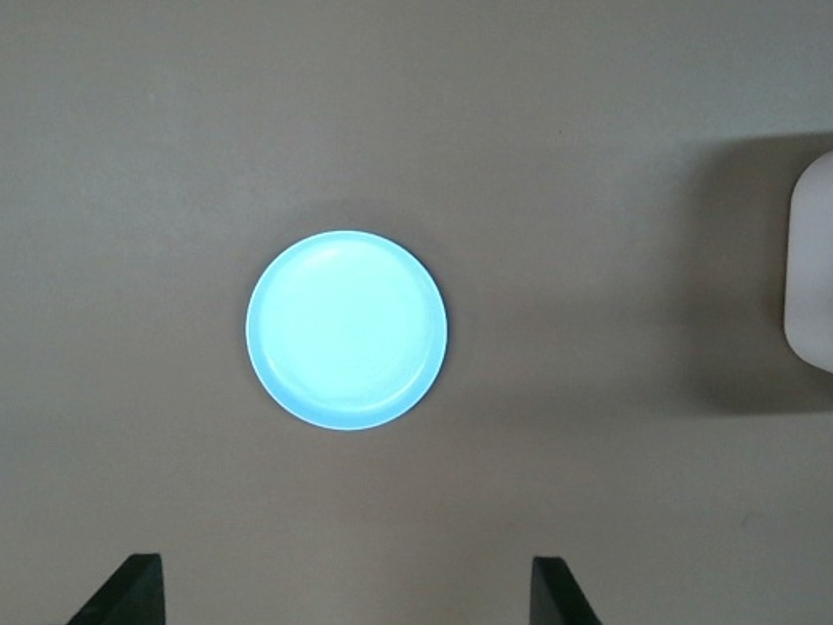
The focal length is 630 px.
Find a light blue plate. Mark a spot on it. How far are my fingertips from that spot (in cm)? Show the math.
Where the fingertips would meet: pixel (346, 592), depth ≈ 16.4 cm
Light blue plate: pixel (346, 312), depth ≈ 58.9 cm
Forward = object depth − fingertip depth = 58.9 − 16.4 = 42.5 cm
Right of the fingertips ≈ -2.7 cm
Down from the fingertips ≈ -10.3 cm
Distance = √(forward² + right² + down²) = √(42.5² + (-2.7)² + (-10.3)²) = 43.8 cm
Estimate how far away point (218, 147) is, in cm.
56.9
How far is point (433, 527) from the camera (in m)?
0.630
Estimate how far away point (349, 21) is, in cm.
54.8
